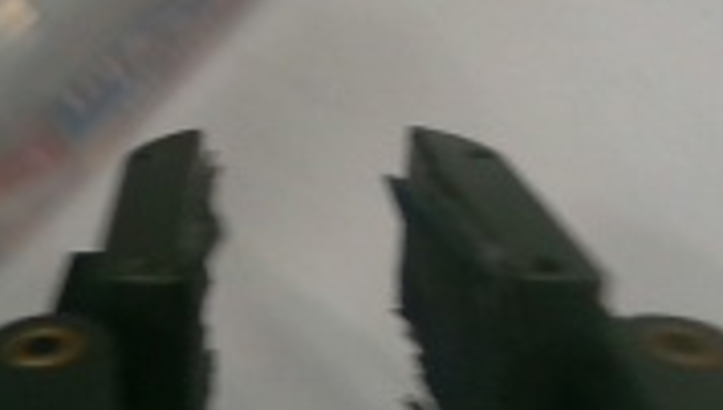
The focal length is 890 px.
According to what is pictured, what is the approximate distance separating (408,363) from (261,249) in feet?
0.10

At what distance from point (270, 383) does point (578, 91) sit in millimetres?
76

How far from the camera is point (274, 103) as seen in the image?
0.536ft

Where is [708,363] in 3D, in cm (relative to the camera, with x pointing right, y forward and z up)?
(2.6, 7.4, -1.2)

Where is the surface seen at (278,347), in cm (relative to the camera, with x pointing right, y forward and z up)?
(-1.4, 14.5, -2.3)

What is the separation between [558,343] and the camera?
7.8cm

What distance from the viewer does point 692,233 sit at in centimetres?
15.4

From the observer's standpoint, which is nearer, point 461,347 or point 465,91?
point 461,347

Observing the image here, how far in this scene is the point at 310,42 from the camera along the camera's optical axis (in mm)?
169

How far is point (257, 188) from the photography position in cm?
15.6

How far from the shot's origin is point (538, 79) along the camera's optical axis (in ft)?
0.54

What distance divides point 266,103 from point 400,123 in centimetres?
2.5

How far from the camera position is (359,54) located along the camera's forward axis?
16.8 centimetres

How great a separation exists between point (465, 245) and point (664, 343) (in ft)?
0.06

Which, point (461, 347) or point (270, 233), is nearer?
point (461, 347)

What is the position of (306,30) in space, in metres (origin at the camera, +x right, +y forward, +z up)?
(-0.011, 0.170, 0.034)

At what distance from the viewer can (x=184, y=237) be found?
83 millimetres

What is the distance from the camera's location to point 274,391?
142mm

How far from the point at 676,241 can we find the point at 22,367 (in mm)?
116
